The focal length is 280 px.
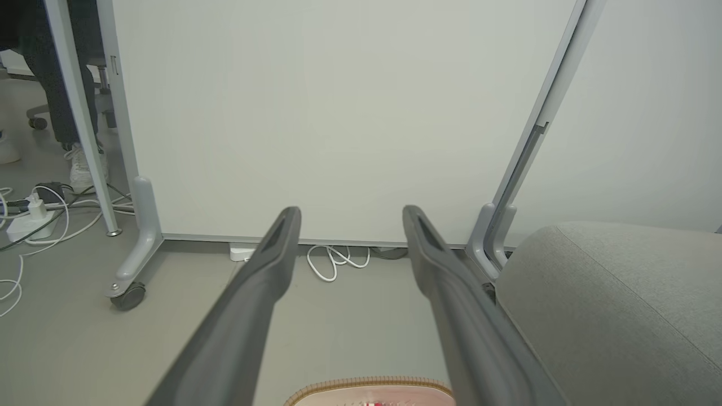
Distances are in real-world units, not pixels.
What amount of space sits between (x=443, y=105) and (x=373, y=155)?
20.9cm

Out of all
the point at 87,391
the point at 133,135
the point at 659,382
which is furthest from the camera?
the point at 133,135

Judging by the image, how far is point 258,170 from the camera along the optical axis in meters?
0.68

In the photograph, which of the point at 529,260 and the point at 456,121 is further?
the point at 456,121

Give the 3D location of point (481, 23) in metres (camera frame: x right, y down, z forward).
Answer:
(0.264, -0.377, 0.589)

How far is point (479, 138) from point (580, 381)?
543 millimetres

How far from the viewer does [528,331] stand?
546 millimetres

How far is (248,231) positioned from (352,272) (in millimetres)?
320

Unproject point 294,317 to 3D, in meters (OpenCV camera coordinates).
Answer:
(-0.159, 0.295, 0.655)

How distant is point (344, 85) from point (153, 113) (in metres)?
0.42

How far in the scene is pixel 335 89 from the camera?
61.4cm

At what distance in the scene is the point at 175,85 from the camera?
0.56m

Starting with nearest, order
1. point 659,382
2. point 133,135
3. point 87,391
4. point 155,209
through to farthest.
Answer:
point 659,382 → point 87,391 → point 133,135 → point 155,209

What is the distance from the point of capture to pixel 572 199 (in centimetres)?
86.8

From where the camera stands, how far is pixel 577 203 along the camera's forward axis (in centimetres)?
87.8

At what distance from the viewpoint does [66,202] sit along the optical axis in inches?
33.56

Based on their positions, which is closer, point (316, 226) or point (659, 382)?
point (659, 382)

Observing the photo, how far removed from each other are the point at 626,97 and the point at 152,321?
1304 millimetres

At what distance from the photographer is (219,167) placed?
2.168 feet

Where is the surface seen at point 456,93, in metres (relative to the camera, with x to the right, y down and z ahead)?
(0.228, -0.245, 0.656)

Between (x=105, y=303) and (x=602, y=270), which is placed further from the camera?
(x=105, y=303)

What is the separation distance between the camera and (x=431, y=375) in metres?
0.58

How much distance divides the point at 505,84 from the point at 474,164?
0.700 feet
